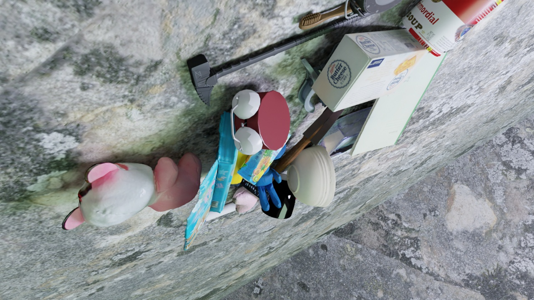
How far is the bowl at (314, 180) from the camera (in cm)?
91.4
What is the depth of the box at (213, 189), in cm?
65.9
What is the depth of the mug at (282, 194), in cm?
100.0
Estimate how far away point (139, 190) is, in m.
0.573
